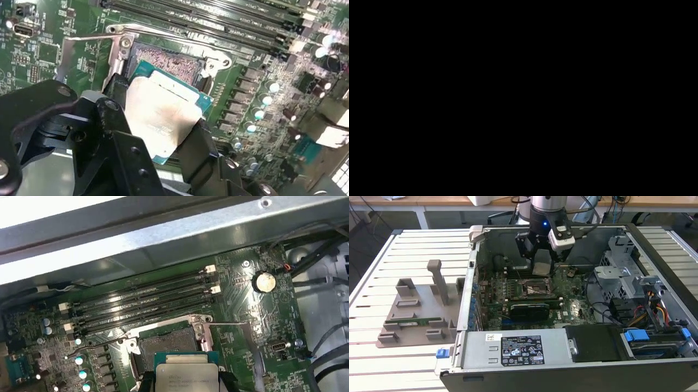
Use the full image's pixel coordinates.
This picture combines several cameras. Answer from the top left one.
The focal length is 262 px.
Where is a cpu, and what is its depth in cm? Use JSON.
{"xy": [160, 115], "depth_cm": 14.5}
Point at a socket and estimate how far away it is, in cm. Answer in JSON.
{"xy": [167, 63], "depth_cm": 20.9}
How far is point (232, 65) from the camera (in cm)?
21.3
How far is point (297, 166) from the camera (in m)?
0.252
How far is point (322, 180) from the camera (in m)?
0.232
